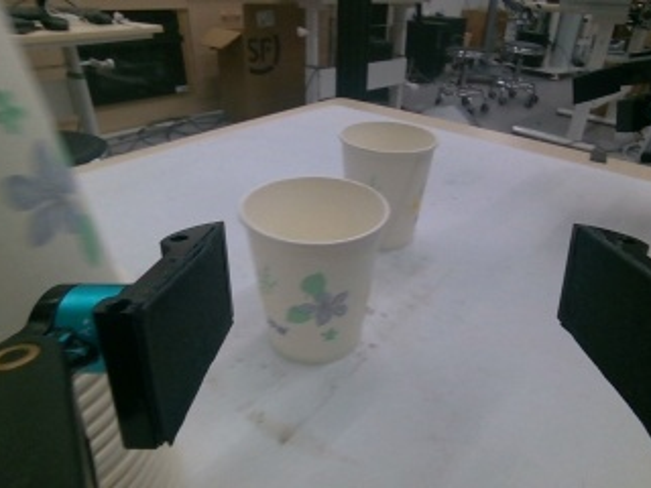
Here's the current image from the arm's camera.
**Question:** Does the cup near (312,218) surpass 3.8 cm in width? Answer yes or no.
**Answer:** Yes.

